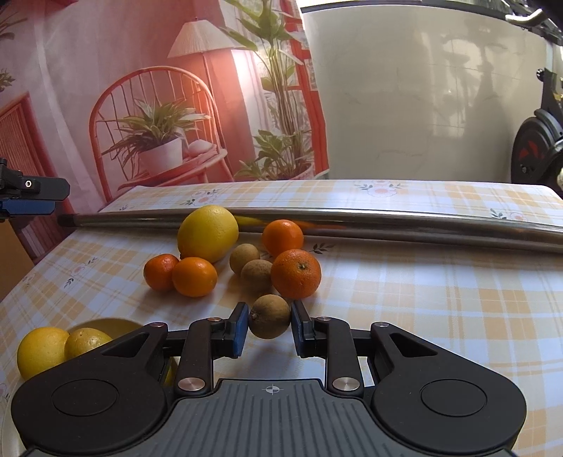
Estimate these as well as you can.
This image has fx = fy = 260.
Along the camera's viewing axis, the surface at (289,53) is 0.825 m out.
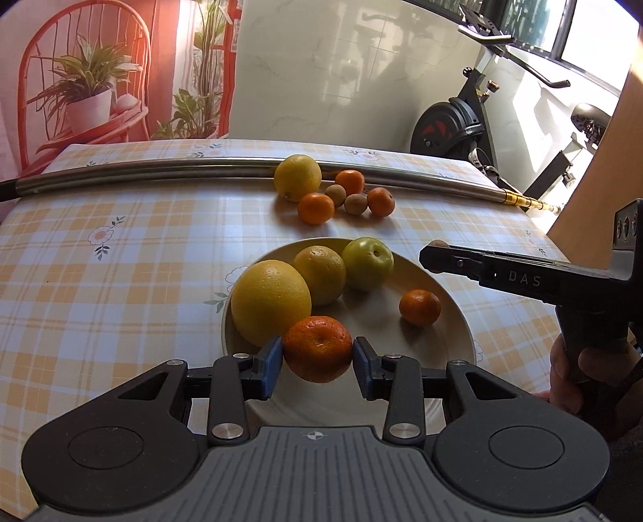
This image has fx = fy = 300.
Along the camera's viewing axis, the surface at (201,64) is 0.790 m out.
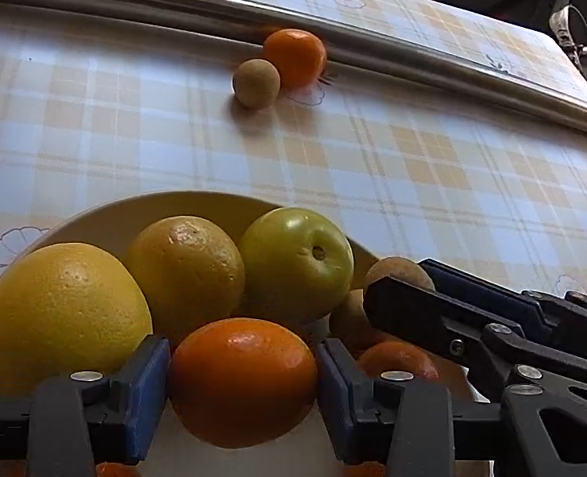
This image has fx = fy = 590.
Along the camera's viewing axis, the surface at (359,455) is 0.101 m out.
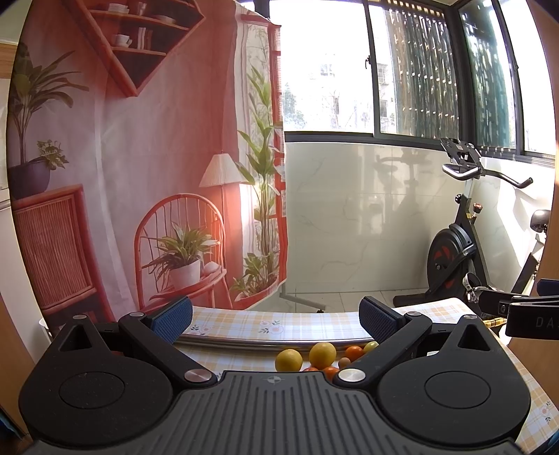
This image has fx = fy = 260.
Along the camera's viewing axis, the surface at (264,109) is 1.141 m out.
